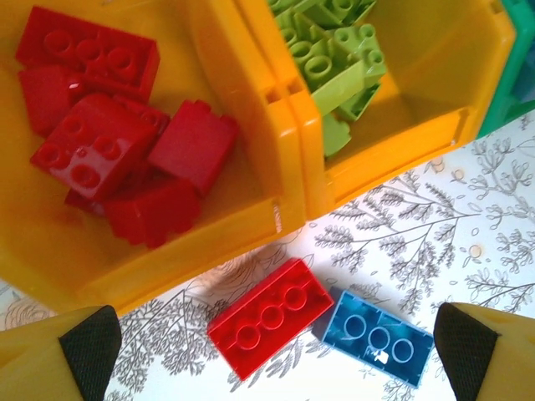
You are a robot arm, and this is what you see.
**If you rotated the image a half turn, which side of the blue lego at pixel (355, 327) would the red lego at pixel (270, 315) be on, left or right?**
Right.

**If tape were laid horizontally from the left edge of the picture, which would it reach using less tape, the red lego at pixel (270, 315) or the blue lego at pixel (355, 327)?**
The red lego.

